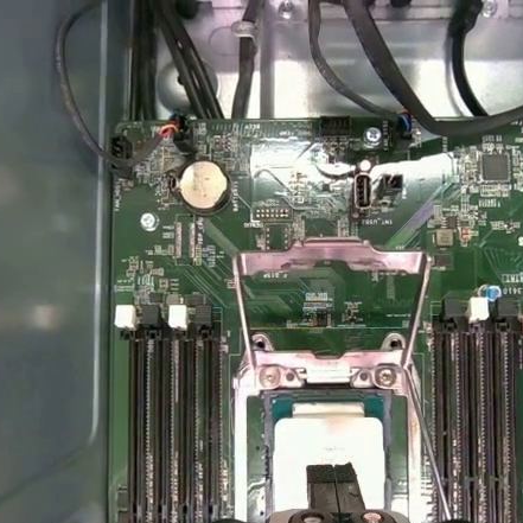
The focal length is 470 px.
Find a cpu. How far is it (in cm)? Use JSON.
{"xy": [325, 441], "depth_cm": 18.5}
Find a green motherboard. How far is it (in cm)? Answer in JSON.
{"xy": [282, 201], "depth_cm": 19.8}
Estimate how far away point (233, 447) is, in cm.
19.2
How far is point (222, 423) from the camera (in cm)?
19.2
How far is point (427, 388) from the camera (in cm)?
19.1
